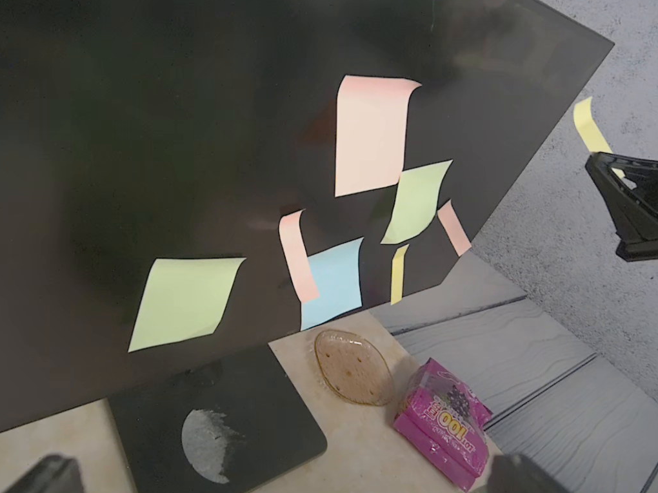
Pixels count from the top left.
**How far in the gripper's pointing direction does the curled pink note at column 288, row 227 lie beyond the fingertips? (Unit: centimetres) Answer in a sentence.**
Along the gripper's pointing direction, the curled pink note at column 288, row 227 lies ahead of the fingertips by 23.8 centimetres.

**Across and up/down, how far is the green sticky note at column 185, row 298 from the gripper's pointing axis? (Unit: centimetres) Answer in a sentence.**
In the gripper frame, pointing the fingers straight at the green sticky note at column 185, row 298 calls for a shift of 6.1 centimetres to the left and 11.5 centimetres down.

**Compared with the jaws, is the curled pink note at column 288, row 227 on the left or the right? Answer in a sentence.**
In the photo, the curled pink note at column 288, row 227 is found to the right of the gripper.

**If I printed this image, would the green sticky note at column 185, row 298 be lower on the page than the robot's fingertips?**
No.

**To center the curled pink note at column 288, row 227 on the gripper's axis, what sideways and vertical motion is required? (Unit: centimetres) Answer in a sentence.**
To center the curled pink note at column 288, row 227 on the tool axis, the gripper moves 1.8 centimetres to the right and 7.8 centimetres down.

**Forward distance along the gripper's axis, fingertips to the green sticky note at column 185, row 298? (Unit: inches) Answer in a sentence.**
Along the gripper's pointing direction, the green sticky note at column 185, row 298 lies ahead of the fingertips by 8.0 inches.

